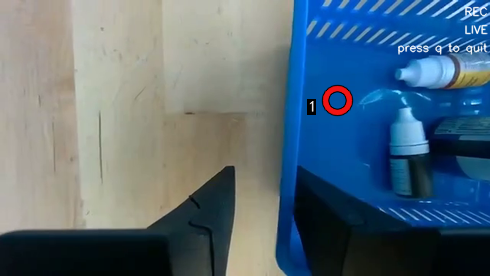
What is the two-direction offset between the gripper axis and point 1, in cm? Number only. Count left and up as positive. [-4.2, 2.6]
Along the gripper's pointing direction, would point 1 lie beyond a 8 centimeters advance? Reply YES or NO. NO
